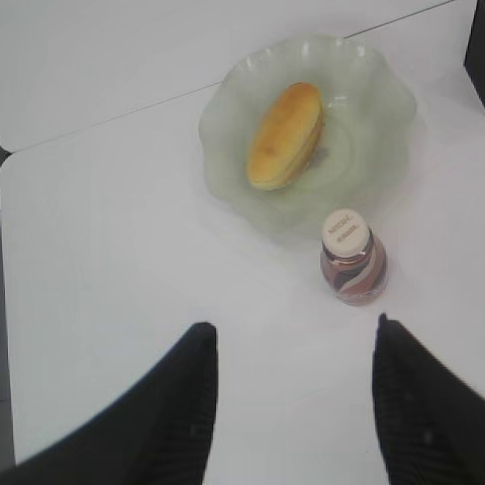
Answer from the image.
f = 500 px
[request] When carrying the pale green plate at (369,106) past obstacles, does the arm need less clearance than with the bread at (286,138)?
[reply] no
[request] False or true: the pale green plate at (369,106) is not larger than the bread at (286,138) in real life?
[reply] false
